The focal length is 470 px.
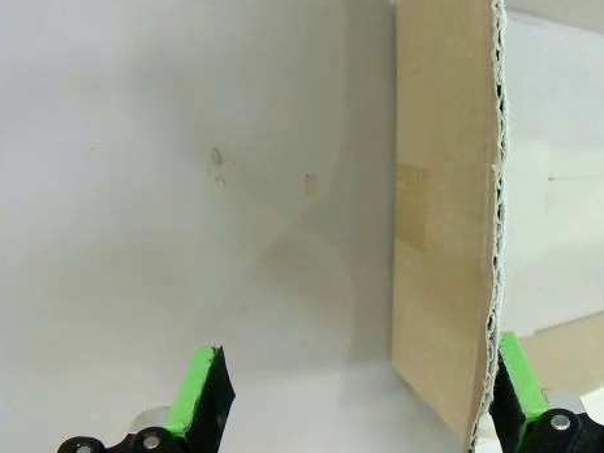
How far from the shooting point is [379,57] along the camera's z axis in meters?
0.277

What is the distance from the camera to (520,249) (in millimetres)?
324

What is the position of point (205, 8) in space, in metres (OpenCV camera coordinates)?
(-0.056, -0.124, 0.247)

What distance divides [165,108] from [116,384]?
173 millimetres

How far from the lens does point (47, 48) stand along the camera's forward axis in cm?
22.9

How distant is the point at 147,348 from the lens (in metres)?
0.275

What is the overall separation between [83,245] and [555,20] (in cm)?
35.8

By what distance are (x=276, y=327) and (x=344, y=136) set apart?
12.6cm

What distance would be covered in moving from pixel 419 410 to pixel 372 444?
44mm

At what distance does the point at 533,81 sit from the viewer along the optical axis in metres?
0.304

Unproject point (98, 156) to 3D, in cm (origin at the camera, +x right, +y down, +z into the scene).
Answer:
(-11.5, -3.8, 24.8)

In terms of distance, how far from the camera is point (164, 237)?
266mm

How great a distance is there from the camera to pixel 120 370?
27.3cm

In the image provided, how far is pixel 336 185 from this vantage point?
0.935 feet

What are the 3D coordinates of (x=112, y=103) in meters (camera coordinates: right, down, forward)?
(-0.107, -0.068, 0.245)

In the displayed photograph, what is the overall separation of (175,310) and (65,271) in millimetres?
70

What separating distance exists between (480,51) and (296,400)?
0.242 m

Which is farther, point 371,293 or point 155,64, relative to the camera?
point 371,293

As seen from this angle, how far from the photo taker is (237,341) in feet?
0.945

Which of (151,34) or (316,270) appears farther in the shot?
(316,270)
